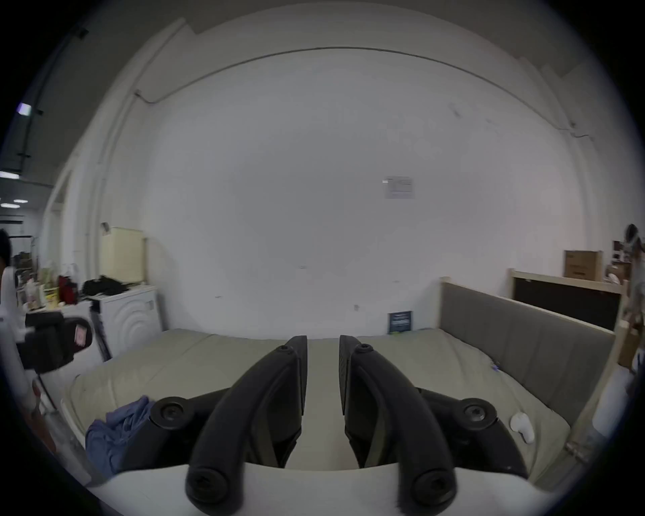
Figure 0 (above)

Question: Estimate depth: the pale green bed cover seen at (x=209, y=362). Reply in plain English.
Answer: I'd say 79.2cm.

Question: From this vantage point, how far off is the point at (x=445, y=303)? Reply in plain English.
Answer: 103.1cm or so.

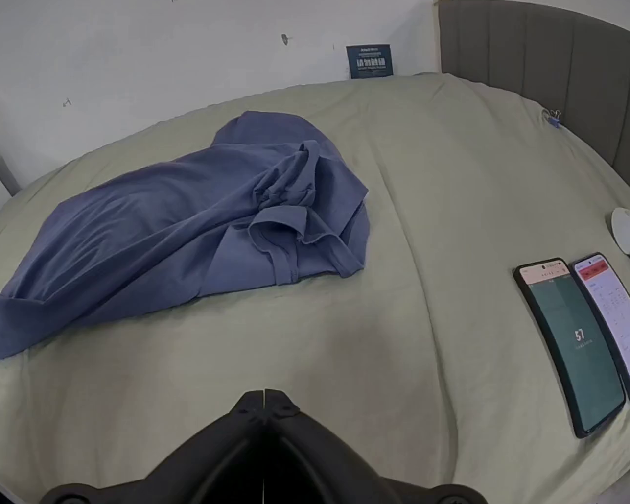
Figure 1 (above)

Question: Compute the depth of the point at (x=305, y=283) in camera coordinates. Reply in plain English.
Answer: Close to 24.1cm.

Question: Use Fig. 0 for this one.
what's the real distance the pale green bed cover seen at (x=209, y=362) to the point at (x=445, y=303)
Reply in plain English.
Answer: Around 142.2cm.

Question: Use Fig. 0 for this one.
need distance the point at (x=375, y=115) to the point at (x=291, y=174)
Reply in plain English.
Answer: About 81.1cm, straight-line.

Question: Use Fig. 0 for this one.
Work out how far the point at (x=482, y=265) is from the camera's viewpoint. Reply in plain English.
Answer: The depth is 114.7cm.

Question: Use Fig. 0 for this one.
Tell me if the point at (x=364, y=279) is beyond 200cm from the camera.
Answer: no

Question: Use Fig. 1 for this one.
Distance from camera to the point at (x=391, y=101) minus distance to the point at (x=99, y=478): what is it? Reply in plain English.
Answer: It's 46.0cm farther away.

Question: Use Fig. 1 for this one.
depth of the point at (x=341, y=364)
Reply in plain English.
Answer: I'd estimate 18.7cm.

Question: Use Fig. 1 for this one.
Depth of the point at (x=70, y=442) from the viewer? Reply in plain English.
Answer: About 13.0cm.

